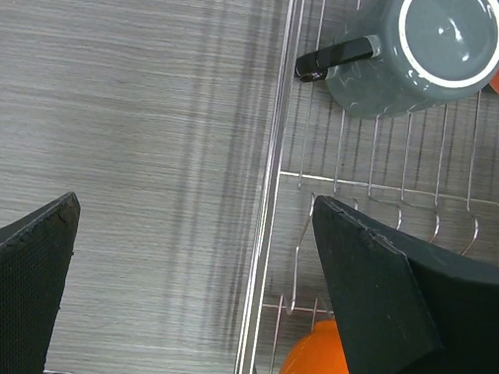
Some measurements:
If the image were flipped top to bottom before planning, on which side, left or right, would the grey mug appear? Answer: Right.
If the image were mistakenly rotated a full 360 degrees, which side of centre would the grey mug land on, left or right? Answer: Right.
